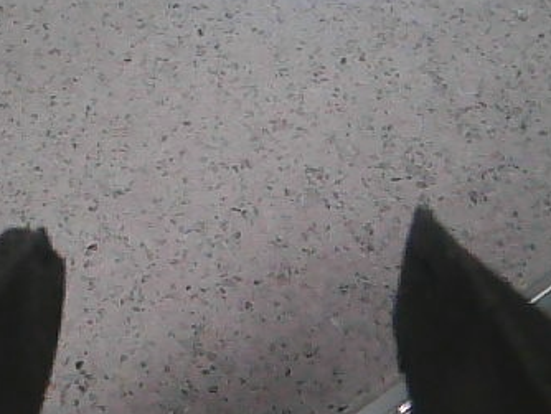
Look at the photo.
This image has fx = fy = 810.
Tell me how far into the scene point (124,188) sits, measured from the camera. 30.9 centimetres.
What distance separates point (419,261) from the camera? 11.7 centimetres.
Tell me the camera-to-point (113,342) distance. 28.7 centimetres.
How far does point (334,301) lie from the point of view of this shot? 29.3 centimetres.
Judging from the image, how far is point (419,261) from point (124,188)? 20.7 centimetres.
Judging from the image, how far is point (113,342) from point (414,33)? 17.2 centimetres.
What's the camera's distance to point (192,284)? 29.5 centimetres.
